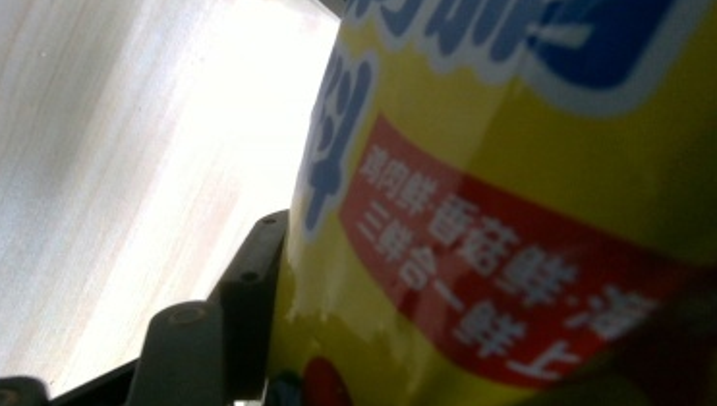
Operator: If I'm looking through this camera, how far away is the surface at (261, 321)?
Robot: approximately 8.6 centimeters
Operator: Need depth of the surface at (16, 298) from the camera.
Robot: approximately 16.4 centimeters
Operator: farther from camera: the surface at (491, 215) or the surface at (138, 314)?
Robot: the surface at (138, 314)
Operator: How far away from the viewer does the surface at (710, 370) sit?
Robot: approximately 4.7 centimeters
